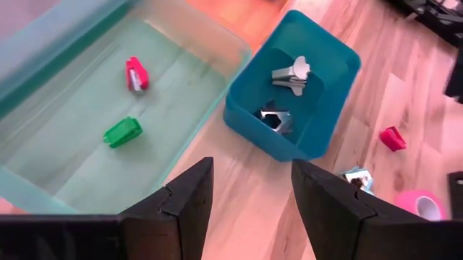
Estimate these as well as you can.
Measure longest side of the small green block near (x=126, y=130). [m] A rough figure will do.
0.04 metres.
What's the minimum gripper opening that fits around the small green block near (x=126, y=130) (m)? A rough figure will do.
0.02 metres.
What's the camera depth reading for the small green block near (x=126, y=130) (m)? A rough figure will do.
0.25 metres.
